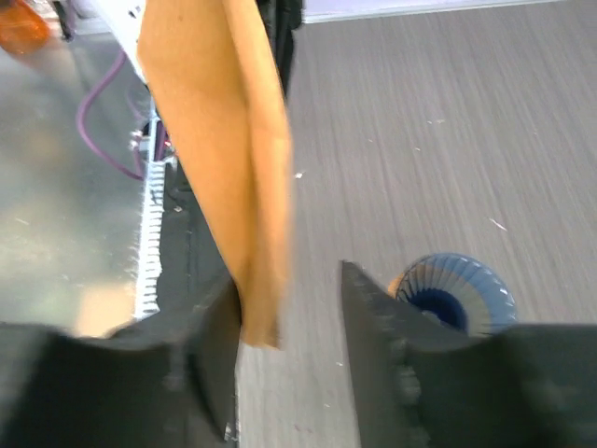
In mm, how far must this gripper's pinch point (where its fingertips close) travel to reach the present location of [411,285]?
192

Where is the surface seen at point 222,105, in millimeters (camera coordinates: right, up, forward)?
(-23, 35, 109)

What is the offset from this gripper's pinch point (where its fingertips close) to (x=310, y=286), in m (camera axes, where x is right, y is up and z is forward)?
(0.016, -0.065, 0.336)

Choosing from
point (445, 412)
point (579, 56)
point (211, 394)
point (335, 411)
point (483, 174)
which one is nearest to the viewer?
point (445, 412)

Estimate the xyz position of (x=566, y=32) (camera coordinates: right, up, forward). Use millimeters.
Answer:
(470, 337, 638)

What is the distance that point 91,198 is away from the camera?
543mm

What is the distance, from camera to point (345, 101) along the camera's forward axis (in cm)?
59.7

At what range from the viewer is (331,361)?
0.45 metres

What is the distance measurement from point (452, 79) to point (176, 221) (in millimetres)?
500

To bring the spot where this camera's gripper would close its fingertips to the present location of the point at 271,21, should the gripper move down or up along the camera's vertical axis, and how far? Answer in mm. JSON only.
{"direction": "up", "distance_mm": 103}

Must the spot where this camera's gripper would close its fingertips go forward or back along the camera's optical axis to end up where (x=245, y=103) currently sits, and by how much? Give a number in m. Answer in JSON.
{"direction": "back", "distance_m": 0.037}

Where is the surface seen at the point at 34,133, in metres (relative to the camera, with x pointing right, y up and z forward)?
(-0.434, 0.148, 0.592)

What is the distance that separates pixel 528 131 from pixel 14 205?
31.29 inches

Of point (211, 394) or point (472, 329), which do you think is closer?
point (211, 394)

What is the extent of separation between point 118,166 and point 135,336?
555mm

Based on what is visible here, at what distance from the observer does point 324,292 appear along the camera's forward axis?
1.581 feet

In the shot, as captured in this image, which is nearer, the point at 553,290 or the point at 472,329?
the point at 472,329

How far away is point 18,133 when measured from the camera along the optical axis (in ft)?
1.95

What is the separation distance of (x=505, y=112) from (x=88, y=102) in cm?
68.7

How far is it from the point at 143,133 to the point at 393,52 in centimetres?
44.4

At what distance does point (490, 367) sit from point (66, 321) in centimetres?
55.4

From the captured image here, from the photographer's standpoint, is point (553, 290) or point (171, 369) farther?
point (553, 290)

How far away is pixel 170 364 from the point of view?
0.236ft

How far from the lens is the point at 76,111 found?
1.987 ft

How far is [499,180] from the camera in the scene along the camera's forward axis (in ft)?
1.75

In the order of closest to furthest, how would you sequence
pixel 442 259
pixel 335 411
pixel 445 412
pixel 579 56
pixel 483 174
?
1. pixel 445 412
2. pixel 442 259
3. pixel 335 411
4. pixel 483 174
5. pixel 579 56

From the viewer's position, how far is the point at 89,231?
523 mm
